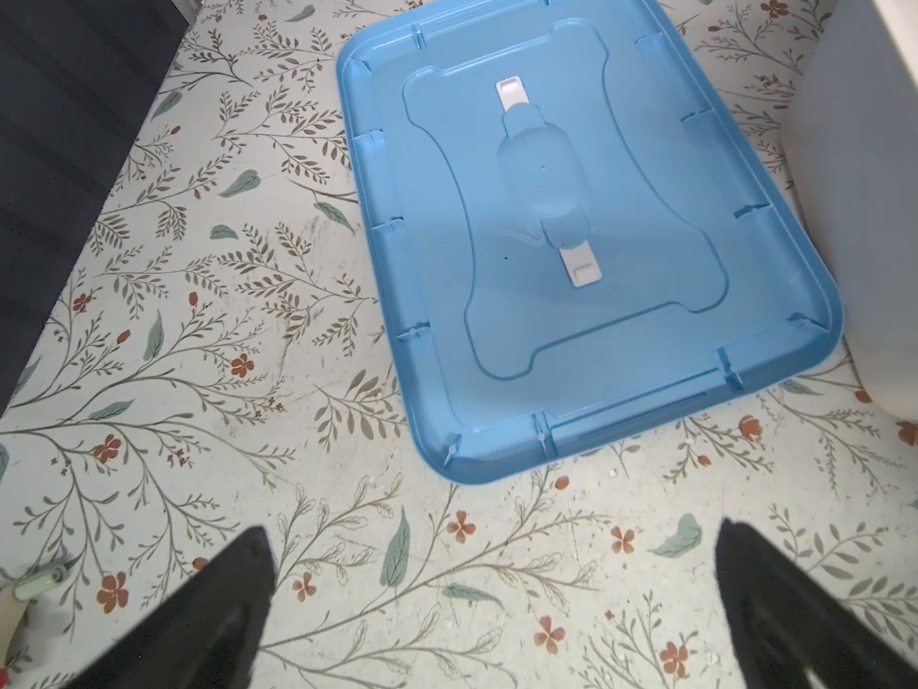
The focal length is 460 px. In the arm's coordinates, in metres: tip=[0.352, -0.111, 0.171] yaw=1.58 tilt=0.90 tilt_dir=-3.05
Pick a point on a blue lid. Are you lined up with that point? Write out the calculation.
Blue lid: pixel (653, 201)
Where the gripper would land if it went straight down: (522, 530)
Offset right in the image ≈ 0.091 m
Offset up in the image ≈ 0.177 m
Image right, in the arm's axes = (cos(yaw), sin(yaw)) = (cos(1.58), sin(1.58)) = (-0.009, 1.000)
Image up, in the arm's axes = (-sin(yaw), cos(yaw)) = (-1.000, -0.009)
Move = offset right × image right + offset up × image up = 0.091 × (-0.009, 1.000) + 0.177 × (-1.000, -0.009) = (-0.178, 0.089) m
Target = tip + move = (0.352, -0.111) + (-0.178, 0.089) = (0.174, -0.022) m
Distance to move = √((-0.178)² + 0.089²) = 0.199 m
Lined up (within 0.02 m)? 0.199 ≥ 0.02, so no
